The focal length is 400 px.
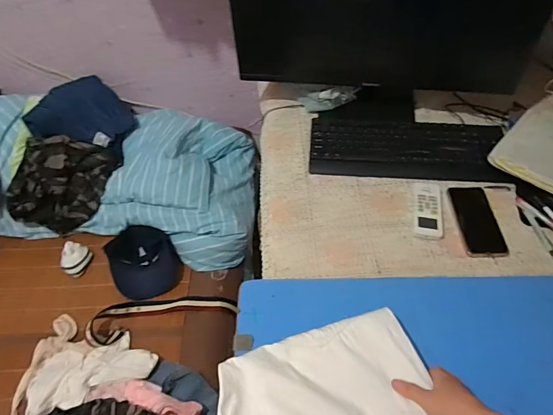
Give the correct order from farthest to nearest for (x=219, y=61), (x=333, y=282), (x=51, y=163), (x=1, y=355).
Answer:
(x=219, y=61) > (x=51, y=163) > (x=1, y=355) > (x=333, y=282)

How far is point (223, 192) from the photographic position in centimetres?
115.8

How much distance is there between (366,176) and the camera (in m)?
0.874

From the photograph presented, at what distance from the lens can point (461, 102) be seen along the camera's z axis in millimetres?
964

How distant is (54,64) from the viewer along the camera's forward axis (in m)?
1.285

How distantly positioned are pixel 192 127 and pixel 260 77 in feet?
1.071

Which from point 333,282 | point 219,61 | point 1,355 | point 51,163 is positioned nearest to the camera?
point 333,282

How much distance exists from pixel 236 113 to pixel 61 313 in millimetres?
841

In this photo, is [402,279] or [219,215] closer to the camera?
[402,279]

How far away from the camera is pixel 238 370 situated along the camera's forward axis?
0.537 m

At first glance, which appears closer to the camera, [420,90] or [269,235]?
[269,235]

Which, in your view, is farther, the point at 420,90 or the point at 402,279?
the point at 420,90

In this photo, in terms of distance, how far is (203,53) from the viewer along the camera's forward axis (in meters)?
1.254

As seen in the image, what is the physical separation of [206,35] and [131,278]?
0.744 m

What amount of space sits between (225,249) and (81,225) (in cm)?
46.4

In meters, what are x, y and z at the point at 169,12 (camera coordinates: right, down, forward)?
(-0.306, -0.557, 1.145)

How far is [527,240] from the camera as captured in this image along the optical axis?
0.757 meters

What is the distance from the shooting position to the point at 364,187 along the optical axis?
0.856 meters

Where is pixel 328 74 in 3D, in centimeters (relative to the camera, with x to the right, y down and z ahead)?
(13.6, -34.6, 103.7)

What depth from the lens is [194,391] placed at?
0.917m

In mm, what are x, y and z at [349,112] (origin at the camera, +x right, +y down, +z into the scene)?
(194, -251, 1054)

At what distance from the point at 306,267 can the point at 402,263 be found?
0.179m

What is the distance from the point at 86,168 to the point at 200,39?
0.515m
